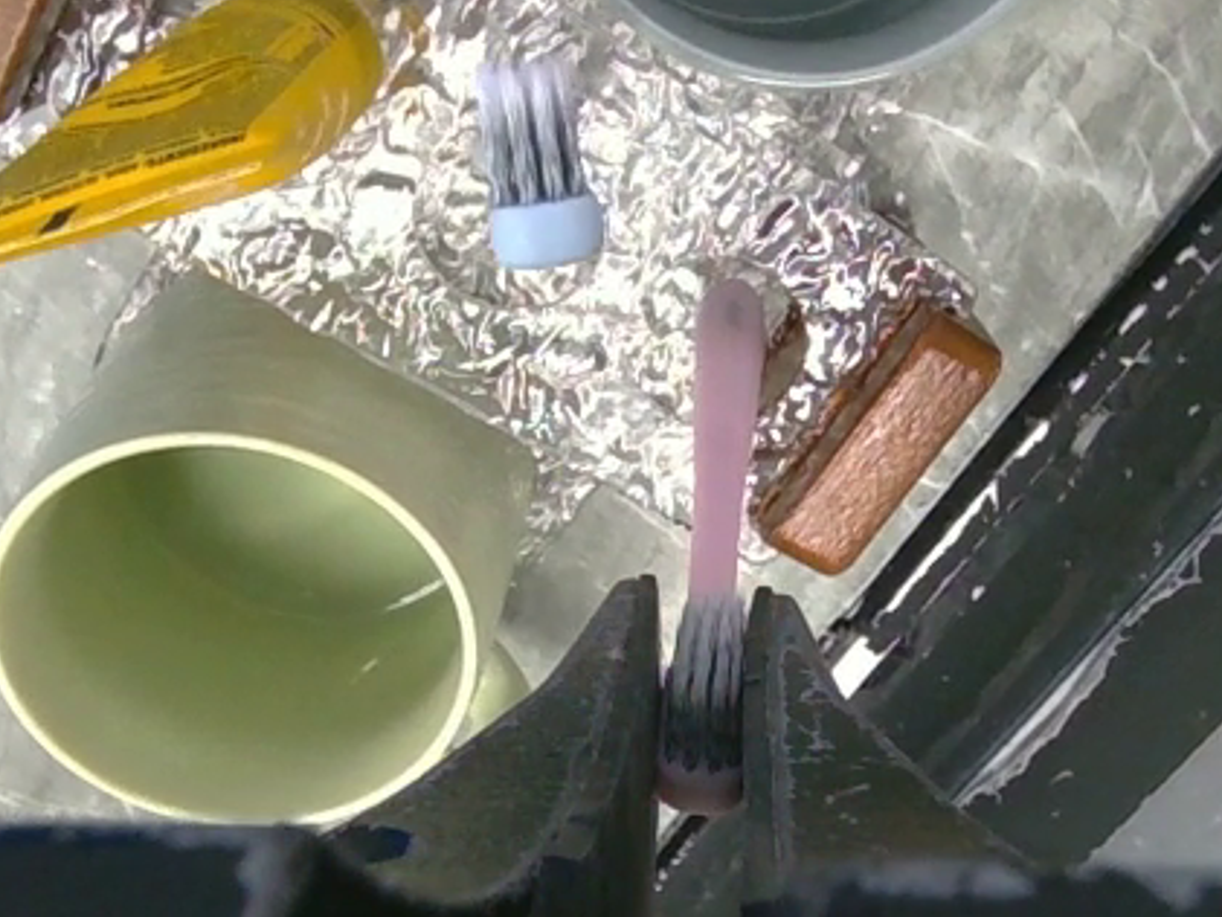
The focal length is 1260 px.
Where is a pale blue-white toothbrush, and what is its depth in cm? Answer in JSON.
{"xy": [538, 172], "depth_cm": 10.6}
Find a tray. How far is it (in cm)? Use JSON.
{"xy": [634, 332], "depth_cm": 24.3}
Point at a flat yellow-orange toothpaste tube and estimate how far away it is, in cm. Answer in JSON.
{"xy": [166, 105], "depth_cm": 15.1}
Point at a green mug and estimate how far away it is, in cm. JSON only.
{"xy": [227, 602], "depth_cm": 30.8}
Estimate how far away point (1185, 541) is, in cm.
35.6
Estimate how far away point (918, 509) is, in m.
0.344
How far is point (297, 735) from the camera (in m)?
0.271
